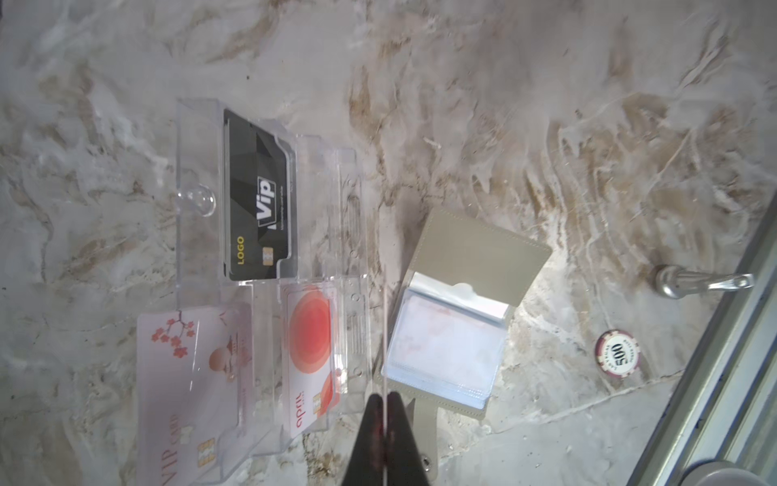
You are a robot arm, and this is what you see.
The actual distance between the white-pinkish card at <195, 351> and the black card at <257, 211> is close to 8.1 centimeters.
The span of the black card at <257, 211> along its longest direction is 9.1 centimeters.
